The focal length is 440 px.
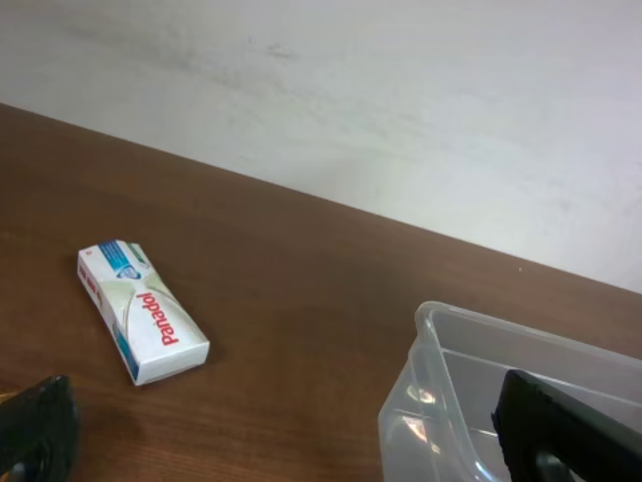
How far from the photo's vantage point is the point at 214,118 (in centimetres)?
57.2

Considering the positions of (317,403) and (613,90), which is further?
(613,90)

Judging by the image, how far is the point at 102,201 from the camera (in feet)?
1.43

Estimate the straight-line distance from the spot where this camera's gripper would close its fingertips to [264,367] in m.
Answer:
0.24

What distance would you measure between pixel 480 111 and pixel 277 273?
35.5cm

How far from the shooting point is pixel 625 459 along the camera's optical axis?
64mm

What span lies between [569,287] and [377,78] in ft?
1.34

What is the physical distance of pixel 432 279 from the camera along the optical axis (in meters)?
0.54

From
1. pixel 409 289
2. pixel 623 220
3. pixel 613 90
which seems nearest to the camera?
pixel 409 289

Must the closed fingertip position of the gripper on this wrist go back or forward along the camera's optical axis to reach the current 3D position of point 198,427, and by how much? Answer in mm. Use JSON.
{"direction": "forward", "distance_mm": 168}

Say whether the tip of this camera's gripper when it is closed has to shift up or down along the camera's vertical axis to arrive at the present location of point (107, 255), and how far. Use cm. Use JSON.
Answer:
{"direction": "up", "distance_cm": 2.3}

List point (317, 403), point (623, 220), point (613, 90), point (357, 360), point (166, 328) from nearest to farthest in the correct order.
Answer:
point (166, 328) → point (317, 403) → point (357, 360) → point (613, 90) → point (623, 220)

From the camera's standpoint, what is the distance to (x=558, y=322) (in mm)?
550

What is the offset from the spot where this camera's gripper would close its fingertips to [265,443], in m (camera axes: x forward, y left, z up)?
(0.175, 0.028, -0.093)

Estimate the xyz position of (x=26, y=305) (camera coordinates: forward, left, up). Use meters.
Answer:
(0.292, 0.209, -0.046)

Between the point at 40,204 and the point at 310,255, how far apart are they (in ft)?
0.90

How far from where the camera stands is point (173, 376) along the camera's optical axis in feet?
0.94

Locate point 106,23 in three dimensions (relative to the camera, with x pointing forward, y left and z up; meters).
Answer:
(0.512, 0.263, 0.266)

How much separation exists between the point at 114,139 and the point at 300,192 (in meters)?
0.26

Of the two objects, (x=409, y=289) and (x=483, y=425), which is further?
(x=409, y=289)

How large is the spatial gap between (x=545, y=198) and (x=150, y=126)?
0.56m

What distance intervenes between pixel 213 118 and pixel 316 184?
0.548ft

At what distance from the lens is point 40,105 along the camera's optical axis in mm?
552

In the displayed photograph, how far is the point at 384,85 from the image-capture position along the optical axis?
0.56 m

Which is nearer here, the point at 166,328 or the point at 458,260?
the point at 166,328

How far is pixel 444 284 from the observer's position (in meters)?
0.53

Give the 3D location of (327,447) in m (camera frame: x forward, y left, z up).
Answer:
(0.283, -0.004, -0.135)
